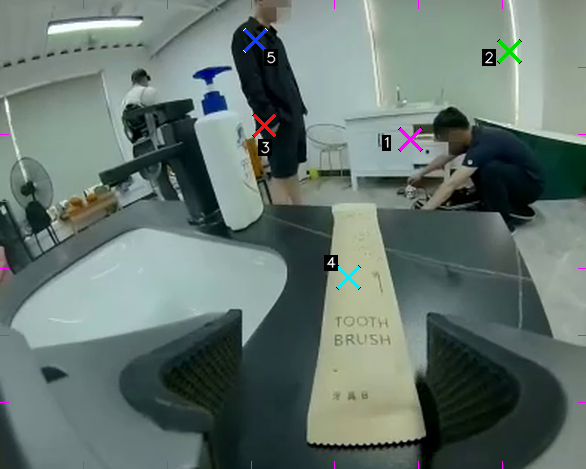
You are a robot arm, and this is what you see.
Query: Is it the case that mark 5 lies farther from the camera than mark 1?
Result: No.
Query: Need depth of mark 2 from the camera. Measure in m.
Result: 1.2m.
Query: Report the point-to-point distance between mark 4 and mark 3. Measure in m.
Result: 1.3m.
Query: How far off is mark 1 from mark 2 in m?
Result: 1.5m.
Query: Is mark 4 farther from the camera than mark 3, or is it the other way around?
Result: Mark 3.
